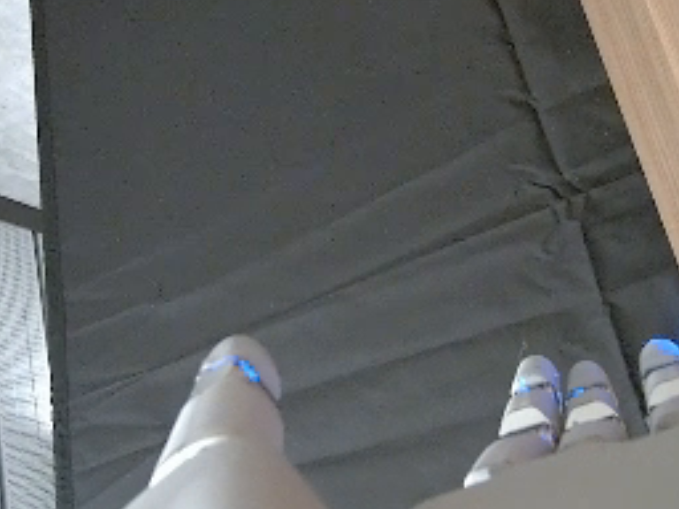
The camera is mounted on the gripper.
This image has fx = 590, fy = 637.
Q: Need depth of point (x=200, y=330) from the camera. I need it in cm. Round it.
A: 83 centimetres
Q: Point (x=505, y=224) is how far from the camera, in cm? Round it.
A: 65 centimetres
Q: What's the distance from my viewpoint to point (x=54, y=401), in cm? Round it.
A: 91 centimetres
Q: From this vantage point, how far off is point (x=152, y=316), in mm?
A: 872 millimetres
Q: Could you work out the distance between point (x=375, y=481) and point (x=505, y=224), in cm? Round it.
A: 31 centimetres
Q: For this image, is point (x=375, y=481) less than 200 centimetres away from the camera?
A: yes
